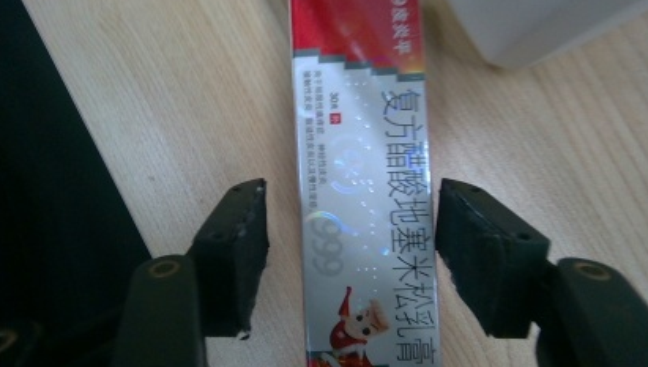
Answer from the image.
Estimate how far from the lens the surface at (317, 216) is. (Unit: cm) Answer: approx. 10.3 cm
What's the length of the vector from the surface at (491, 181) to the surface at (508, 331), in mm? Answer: approx. 66 mm
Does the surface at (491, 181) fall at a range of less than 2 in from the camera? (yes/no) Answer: no
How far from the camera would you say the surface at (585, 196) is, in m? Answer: approx. 0.125 m
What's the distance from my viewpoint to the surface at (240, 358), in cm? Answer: approx. 12.7 cm
